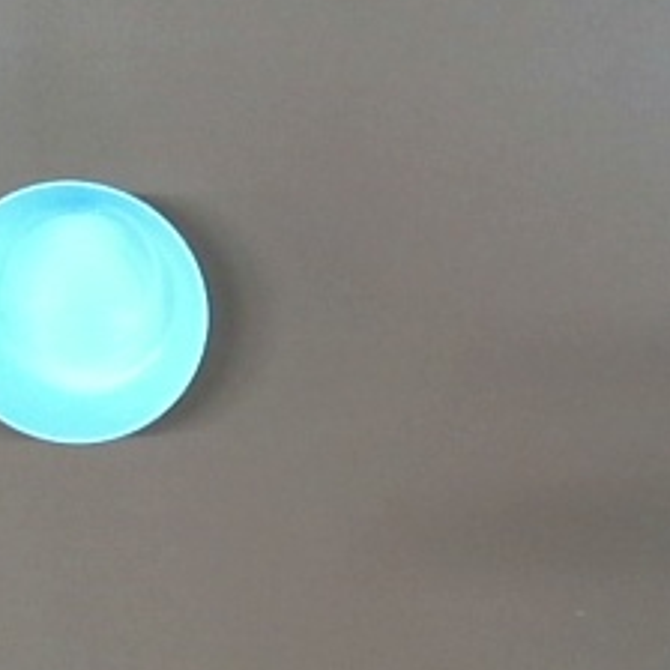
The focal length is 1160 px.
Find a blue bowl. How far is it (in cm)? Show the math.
Position in the image: (76, 312)
Endpoints: (41, 440), (105, 185)
Apparent size = sqrt((105 - 41)^2 + (440 - 185)^2) = 263 px
True size ≈ 12.4 cm
Depth = focal length * true size / apparent size = 1160 * 12.4 / 263 = 54.7 cm
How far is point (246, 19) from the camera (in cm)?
53.7
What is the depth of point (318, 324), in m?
0.571
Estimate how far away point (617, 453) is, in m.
0.594
